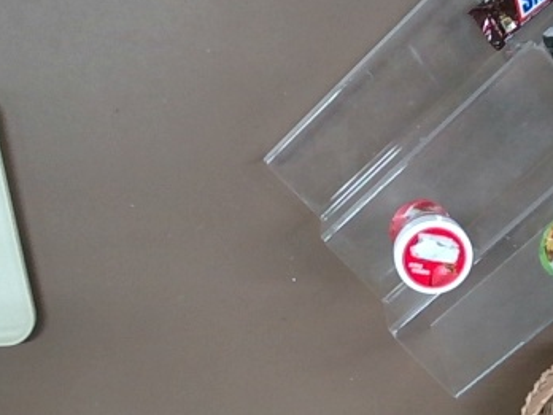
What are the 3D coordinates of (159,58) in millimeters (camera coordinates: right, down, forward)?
(-102, -131, 575)

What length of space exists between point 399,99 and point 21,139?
0.347 metres

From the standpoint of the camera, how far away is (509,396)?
2.010 feet

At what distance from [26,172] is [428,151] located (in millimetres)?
372

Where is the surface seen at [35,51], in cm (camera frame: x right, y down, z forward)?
(-21.0, -13.6, 58.8)

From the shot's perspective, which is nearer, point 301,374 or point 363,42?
point 363,42

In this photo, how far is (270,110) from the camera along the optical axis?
1.885ft

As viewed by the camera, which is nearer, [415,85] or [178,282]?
[415,85]

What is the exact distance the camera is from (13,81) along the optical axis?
59.5cm

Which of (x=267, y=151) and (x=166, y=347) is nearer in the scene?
(x=267, y=151)

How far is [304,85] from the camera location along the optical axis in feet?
1.857

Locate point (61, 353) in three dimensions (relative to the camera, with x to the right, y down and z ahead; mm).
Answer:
(-215, 148, 653)

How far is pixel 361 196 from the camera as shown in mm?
561

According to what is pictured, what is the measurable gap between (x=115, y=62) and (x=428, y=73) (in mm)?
277

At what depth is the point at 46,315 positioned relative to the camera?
2.115ft

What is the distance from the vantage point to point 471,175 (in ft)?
1.862

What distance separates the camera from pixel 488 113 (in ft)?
1.812

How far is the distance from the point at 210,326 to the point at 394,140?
25.5cm

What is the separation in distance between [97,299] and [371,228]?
0.920ft

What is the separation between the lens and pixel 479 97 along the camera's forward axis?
542 millimetres

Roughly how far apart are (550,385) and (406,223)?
0.276m
